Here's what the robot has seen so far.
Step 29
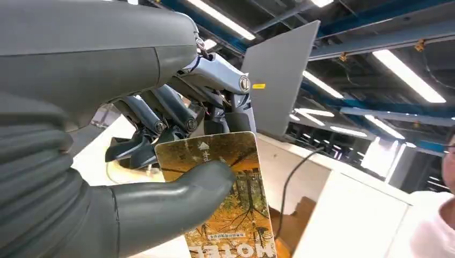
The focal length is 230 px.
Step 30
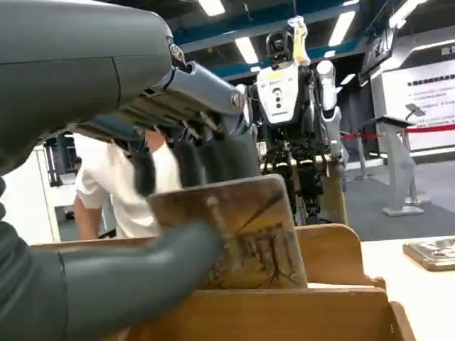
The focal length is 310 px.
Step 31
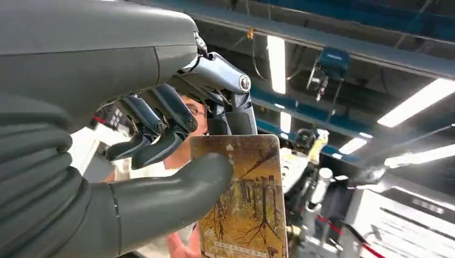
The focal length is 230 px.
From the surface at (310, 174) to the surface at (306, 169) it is 5.1 cm.
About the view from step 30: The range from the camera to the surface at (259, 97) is 204.0 cm.
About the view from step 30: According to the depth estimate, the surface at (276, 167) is 216.1 cm from the camera.
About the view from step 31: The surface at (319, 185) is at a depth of 182.2 cm.
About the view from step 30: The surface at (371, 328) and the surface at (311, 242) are 4.0 cm apart.
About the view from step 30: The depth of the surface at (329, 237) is 13.9 cm.
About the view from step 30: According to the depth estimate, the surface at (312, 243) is 14.1 cm from the camera.
